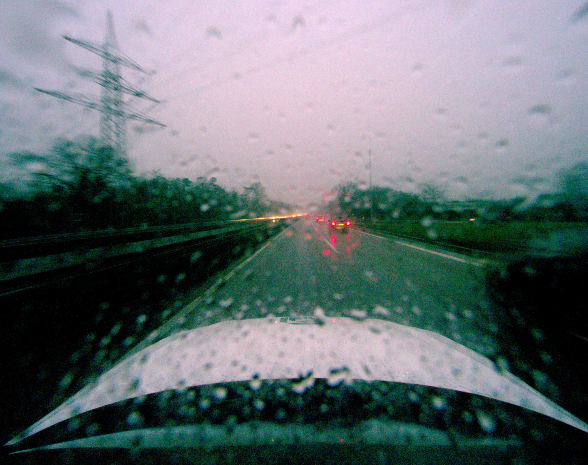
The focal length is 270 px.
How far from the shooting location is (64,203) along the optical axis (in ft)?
123

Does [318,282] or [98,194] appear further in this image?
[98,194]

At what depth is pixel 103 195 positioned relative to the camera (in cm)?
4482

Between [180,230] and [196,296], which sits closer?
[196,296]

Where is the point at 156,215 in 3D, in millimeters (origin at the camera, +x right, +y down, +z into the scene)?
(-27556, -3460, 54704)

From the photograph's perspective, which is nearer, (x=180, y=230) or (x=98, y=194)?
(x=180, y=230)

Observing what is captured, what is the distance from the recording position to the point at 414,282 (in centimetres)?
617

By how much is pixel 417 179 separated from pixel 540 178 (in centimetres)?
510

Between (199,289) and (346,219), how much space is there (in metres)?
18.8

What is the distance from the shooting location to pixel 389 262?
882cm

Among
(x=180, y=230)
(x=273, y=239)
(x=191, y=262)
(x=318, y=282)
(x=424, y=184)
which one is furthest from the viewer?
(x=273, y=239)

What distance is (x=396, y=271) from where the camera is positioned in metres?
7.39

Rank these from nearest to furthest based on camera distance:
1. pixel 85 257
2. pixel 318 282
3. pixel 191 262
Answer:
pixel 85 257 → pixel 318 282 → pixel 191 262

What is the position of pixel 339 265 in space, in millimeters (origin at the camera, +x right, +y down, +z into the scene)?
(1423, 996, 8426)

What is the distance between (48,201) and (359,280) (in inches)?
1855

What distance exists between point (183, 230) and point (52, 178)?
53.0 meters

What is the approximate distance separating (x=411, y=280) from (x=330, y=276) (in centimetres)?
188

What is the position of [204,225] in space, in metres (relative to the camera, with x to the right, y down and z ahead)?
(-3.21, -0.26, 9.78)

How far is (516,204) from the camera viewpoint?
12503 mm

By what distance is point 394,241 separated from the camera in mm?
15415

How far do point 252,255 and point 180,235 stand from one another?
10.2ft

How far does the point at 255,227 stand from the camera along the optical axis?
2068 centimetres

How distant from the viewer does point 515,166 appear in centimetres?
1228
